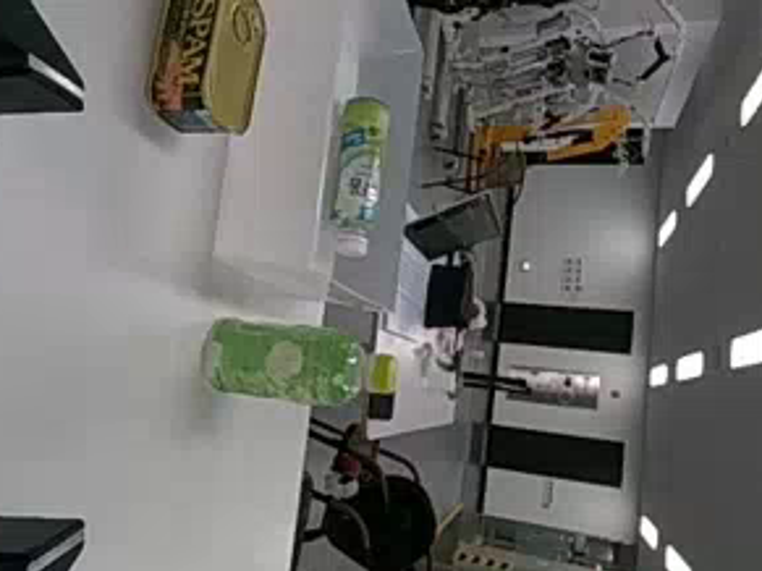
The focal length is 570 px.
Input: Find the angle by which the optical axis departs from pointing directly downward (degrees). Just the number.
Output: 75
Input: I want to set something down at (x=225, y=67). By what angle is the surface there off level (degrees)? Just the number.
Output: 3
